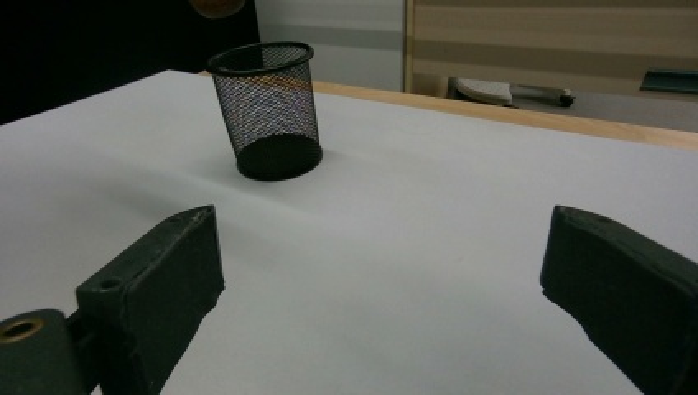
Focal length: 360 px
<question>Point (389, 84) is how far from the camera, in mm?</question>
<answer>1537 millimeters</answer>
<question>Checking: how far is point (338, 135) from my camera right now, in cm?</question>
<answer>38.6 centimeters</answer>
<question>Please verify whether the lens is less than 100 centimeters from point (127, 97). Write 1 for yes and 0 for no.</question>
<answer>1</answer>
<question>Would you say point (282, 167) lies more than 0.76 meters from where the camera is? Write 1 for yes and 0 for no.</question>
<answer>0</answer>
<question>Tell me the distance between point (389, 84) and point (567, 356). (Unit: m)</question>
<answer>1.478 meters</answer>
